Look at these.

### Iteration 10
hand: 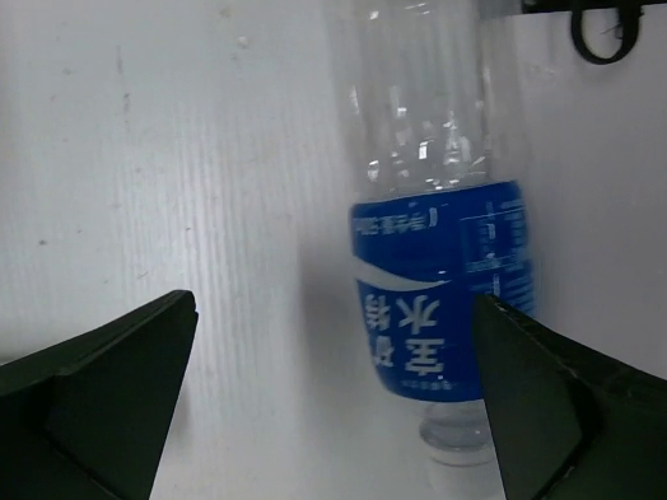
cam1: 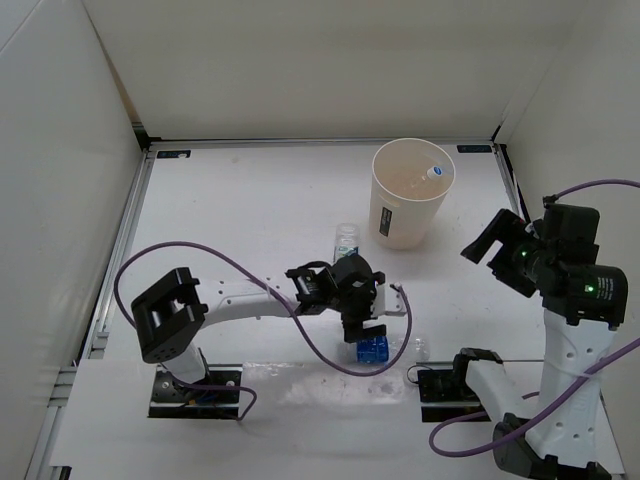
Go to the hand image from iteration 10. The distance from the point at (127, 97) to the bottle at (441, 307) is 163 mm.

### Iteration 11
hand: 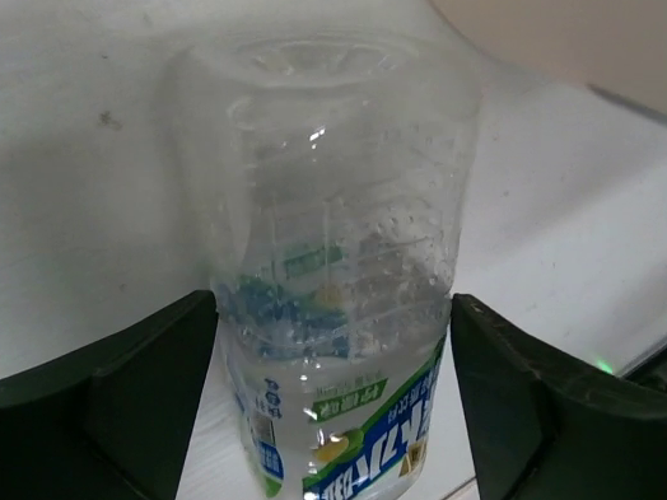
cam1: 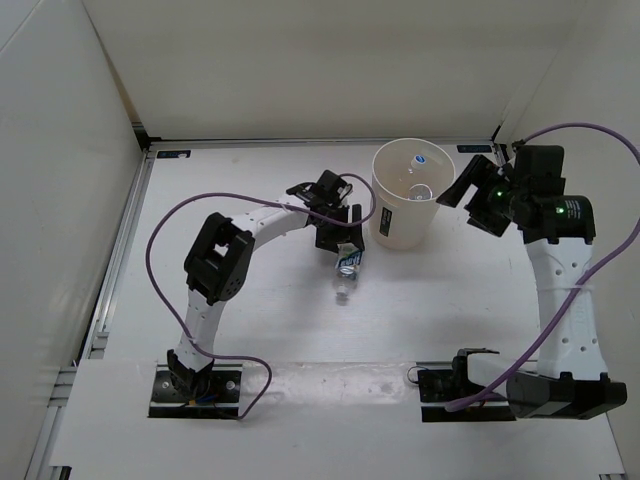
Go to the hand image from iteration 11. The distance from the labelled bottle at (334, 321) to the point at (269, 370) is 21 mm.
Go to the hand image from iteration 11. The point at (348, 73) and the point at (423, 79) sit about 32 mm from each other.
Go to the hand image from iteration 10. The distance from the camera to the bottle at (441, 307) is 155 mm.
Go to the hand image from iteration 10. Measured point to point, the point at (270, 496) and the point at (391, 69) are 199 mm apart.
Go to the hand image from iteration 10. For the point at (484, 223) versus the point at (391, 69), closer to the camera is the point at (484, 223).
